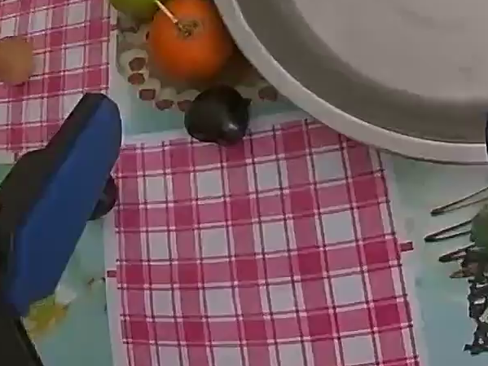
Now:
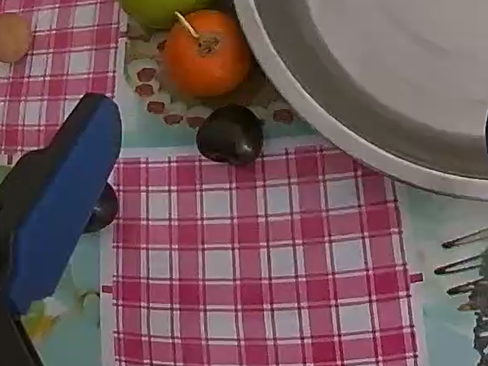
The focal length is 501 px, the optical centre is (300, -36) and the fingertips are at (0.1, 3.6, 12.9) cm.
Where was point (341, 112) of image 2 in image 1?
[321, 86]
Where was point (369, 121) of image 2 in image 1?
[350, 93]
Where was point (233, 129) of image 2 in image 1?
[218, 109]
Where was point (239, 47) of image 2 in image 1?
[218, 29]
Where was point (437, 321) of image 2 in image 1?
[430, 290]
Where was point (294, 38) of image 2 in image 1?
[272, 17]
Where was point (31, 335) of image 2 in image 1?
[35, 331]
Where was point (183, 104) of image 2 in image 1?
[173, 89]
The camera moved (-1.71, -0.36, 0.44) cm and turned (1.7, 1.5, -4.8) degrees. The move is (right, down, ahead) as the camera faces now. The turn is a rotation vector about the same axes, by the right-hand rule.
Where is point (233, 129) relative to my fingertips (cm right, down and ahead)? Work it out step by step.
Match in image 1: (218, 109)
Lens distortion: small
Corrected for the turn = (218, 109) rotated by (-1.7, -1.5, 4.8) degrees = (191, 118)
Disparity in x = 191 - 233 = -42 px
Pixels from centre = 191 - 300 = -109 px
Depth = (focal length * move right - pixels from centre * move ahead) / disparity = (501 * (-1.71) - (-109) * 0.44) / (-42) = (-856.71 - (-47.96)) / (-42) = -808.75 / (-42) = 19.3 cm
Right of the camera ~ -2.7 cm
Down from the camera ~ 6.7 cm
Offset = (right, down, depth) - fingertips = (-2.7, 6.7, 19.3) - (0.1, 3.6, 12.9) = (-2.8, 3.1, 6.4) cm
Between the fingers? no
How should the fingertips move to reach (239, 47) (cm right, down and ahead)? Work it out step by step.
Match in image 1: (218, 29)
Lens distortion: small
Corrected for the turn = (218, 29) rotated by (-1.7, -1.5, 4.8) degrees = (198, 37)
Disparity in x = 198 - 239 = -41 px
Pixels from centre = 198 - 300 = -102 px
Depth = (focal length * move right - pixels from centre * move ahead) / disparity = (501 * (-1.71) - (-102) * 0.44) / (-41) = (-856.71 - (-44.88)) / (-41) = -811.83 / (-41) = 19.8 cm
Right of the camera = (x - centre x) * depth / focal length = (239 - 300) * 19.8 / 501 = -2.4 cm
Down from the camera = (y - centre y) * depth / focal length = (47 - (-36)) * 19.8 / 501 = 3.3 cm
Offset = (right, down, depth) - fingertips = (-2.4, 3.3, 19.8) - (0.1, 3.6, 12.9) = (-2.5, -0.3, 6.9) cm
Between the fingers? no
